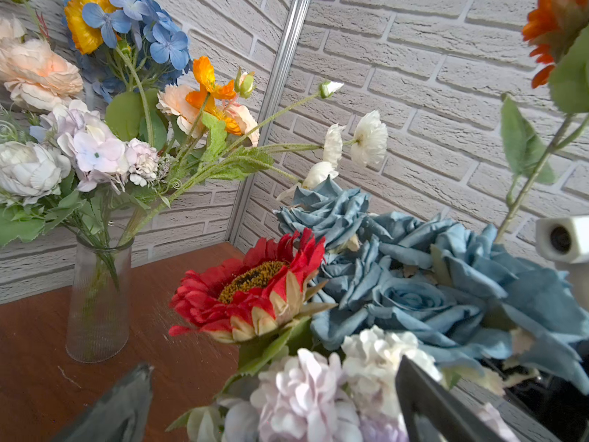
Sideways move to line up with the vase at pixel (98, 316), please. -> 260 millimeters left
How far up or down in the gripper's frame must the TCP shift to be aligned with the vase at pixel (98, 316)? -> 186 millimeters down
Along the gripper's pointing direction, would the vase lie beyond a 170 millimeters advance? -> yes
